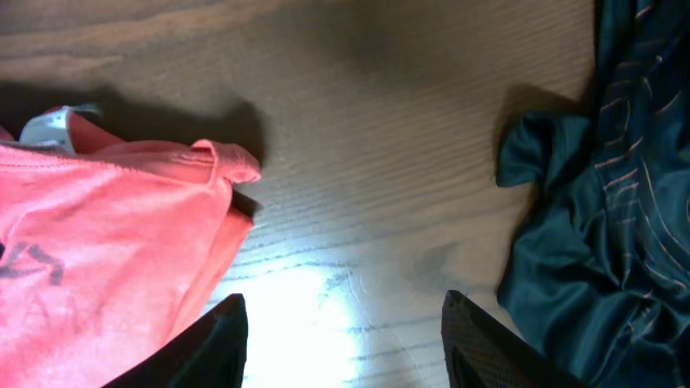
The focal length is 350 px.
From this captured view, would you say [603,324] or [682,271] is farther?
[603,324]

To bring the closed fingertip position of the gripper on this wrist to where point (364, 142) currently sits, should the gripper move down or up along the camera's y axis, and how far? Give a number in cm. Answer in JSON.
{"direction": "up", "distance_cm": 6.9}

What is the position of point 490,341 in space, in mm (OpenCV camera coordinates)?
(28, 28, 66)

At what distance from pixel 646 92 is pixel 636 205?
66mm

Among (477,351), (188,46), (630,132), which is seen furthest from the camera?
(188,46)

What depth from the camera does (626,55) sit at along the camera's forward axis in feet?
0.71

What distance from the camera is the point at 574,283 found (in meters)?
0.24

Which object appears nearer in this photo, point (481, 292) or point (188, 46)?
point (188, 46)

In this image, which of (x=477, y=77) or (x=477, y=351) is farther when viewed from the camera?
(x=477, y=77)

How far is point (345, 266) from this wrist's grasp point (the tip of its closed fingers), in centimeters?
15.9

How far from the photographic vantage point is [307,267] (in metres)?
0.25

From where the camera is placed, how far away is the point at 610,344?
23.9 cm

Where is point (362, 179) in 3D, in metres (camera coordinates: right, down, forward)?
(0.015, -0.009, 0.244)

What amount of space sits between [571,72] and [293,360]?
0.938 ft

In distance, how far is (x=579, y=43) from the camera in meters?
0.24

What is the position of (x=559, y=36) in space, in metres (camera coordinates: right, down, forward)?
(0.147, -0.106, 0.235)

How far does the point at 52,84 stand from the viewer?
0.23 m

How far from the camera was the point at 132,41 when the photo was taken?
22.6cm

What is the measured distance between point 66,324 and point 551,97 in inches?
13.62

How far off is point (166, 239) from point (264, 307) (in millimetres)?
87

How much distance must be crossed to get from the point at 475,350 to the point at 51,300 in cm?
24.2

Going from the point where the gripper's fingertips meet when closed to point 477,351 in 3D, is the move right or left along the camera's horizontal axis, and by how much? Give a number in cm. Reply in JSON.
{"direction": "right", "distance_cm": 2.8}

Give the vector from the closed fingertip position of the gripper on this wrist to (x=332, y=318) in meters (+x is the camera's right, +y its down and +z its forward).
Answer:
(-0.007, 0.058, 0.162)

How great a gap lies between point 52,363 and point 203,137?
0.548ft

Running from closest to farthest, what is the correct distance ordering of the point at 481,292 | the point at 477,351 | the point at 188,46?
the point at 477,351 < the point at 188,46 < the point at 481,292

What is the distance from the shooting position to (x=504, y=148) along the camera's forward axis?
23.1 centimetres

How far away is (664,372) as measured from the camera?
0.817ft
